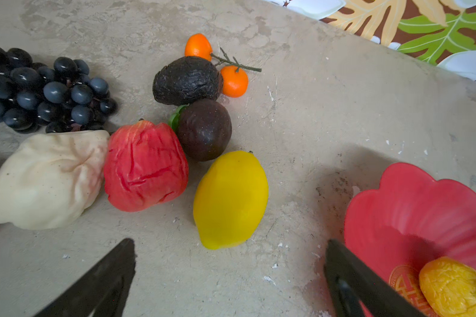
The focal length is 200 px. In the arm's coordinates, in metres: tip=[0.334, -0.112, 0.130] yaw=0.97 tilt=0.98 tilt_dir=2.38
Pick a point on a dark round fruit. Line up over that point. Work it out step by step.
Dark round fruit: at (19, 58)
Going straight down, the gripper lands at: (199, 255)
Offset right in the picture ≈ -0.187 m
Offset up in the picture ≈ 0.157 m
Picture right, in the arm's axes = (cos(yaw), sin(yaw)) = (cos(0.97), sin(0.97)) = (0.565, 0.825)
Picture up, in the arm's axes = (-sin(yaw), cos(yaw)) = (-0.825, 0.565)
Move = offset right × picture right + offset up × picture up = -0.187 × (0.565, 0.825) + 0.157 × (-0.825, 0.565) = (-0.235, -0.066) m
Target = tip + move = (0.334, -0.112) + (-0.235, -0.066) = (0.099, -0.178) m
Length of the move = √((-0.235)² + (-0.066)²) = 0.244 m
Lined up to begin with (within 0.02 m)? 0.244 ≥ 0.02, so no
